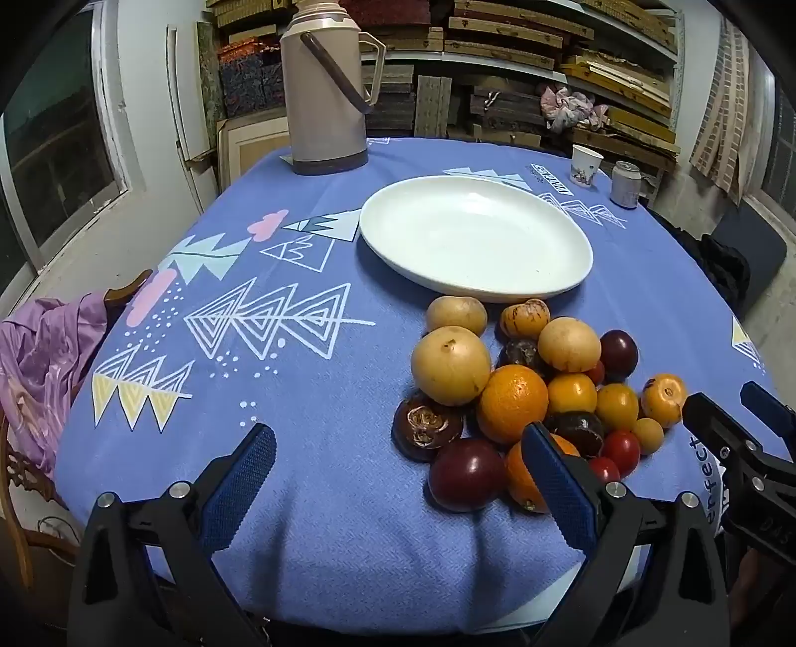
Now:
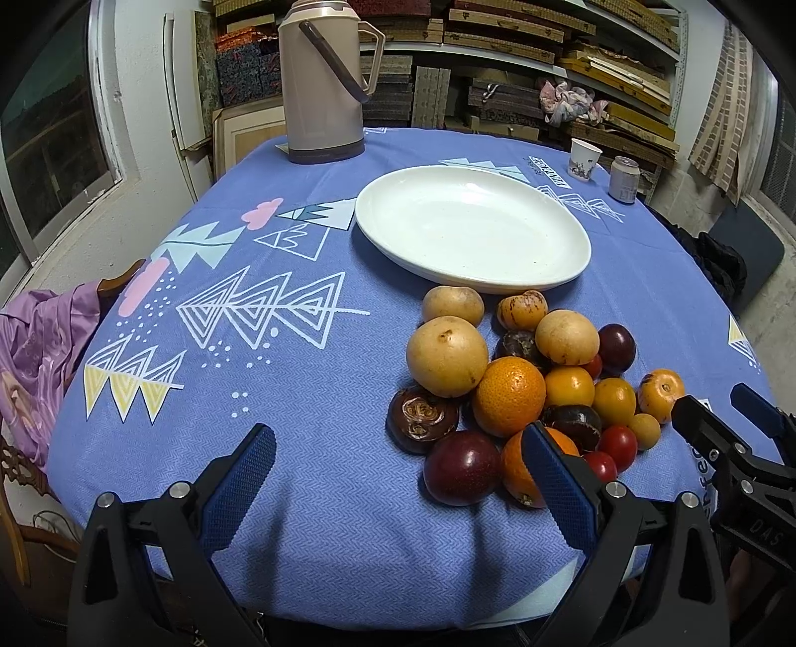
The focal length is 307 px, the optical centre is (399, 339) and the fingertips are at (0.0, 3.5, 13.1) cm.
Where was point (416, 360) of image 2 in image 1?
[420, 369]
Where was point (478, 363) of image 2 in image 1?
[481, 371]
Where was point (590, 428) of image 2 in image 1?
[593, 434]
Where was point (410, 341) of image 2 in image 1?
[415, 351]
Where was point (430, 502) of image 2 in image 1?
[434, 509]
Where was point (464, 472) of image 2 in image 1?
[468, 478]
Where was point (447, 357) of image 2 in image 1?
[450, 366]
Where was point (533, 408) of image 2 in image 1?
[535, 415]
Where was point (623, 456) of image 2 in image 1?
[626, 461]
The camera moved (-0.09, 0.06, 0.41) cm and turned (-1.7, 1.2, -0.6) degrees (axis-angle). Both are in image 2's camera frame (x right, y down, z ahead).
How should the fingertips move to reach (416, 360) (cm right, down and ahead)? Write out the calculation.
In image 1: (420, 369)
Lens distortion: small
Without the rotation = (420, 369) rotated by (1.7, -1.2, 0.6) degrees = (413, 360)
Shift in x = 413 − 416 = -3 px, too small to triangulate
Depth by eye ≈ 16.3 cm
Right of the camera = (x − centre x) × depth / focal length = (416 − 399) × 16.3 / 307 = 0.9 cm
Down from the camera = (y − centre y) × depth / focal length = (360 − 339) × 16.3 / 307 = 1.1 cm
From the fingertips = (right, down, depth) − fingertips = (0.9, 1.1, 16.3) − (0.0, 3.5, 13.1) = (0.9, -2.4, 3.2) cm
Would closing now pinch that exact spot? no
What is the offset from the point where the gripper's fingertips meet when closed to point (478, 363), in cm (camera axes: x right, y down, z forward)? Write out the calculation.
In image 1: (481, 371)
Lens distortion: small
Without the rotation = (481, 371) rotated by (1.7, -1.2, 0.6) degrees = (474, 362)
Shift in x = 474 − 478 = -4 px, too small to triangulate
Depth by eye ≈ 15.9 cm
Right of the camera = (x − centre x) × depth / focal length = (478 − 399) × 15.9 / 307 = 4.1 cm
Down from the camera = (y − centre y) × depth / focal length = (363 − 339) × 15.9 / 307 = 1.2 cm
From the fingertips = (right, down, depth) − fingertips = (4.1, 1.2, 15.9) − (0.0, 3.5, 13.1) = (4.1, -2.3, 2.8) cm
Would closing now pinch that exact spot? no
